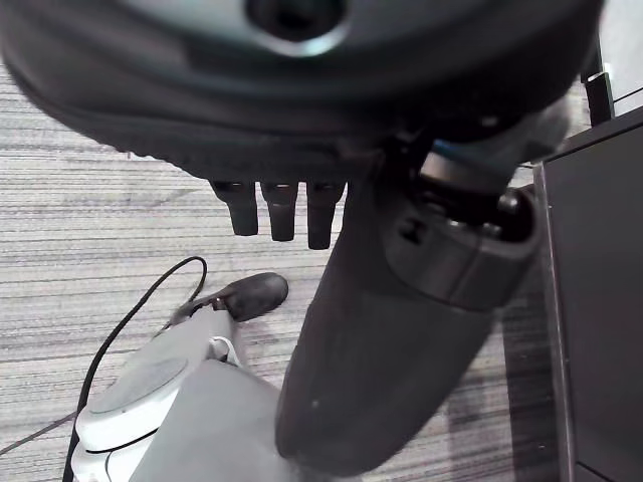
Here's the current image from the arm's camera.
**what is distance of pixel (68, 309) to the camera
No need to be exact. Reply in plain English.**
In this image, the depth of pixel (68, 309) is roughly 51 centimetres.

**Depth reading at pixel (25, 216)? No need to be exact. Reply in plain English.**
The camera sees pixel (25, 216) at a depth of 50 centimetres.

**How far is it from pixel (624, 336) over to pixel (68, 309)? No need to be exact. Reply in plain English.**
The Euclidean distance from pixel (624, 336) to pixel (68, 309) measures 78 centimetres.

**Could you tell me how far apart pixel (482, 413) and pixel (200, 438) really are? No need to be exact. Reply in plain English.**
The distance from pixel (482, 413) to pixel (200, 438) is 70 centimetres.

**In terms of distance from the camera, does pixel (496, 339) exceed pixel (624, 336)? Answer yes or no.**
yes

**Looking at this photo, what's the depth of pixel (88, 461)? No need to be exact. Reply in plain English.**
By my estimate, pixel (88, 461) is 22 centimetres from the camera.

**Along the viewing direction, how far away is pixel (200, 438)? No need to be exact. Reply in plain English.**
The distance between the lens and pixel (200, 438) is 18 centimetres.

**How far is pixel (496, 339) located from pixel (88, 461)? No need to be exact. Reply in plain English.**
In the real scene, pixel (496, 339) and pixel (88, 461) are separated by 74 centimetres, point to point.

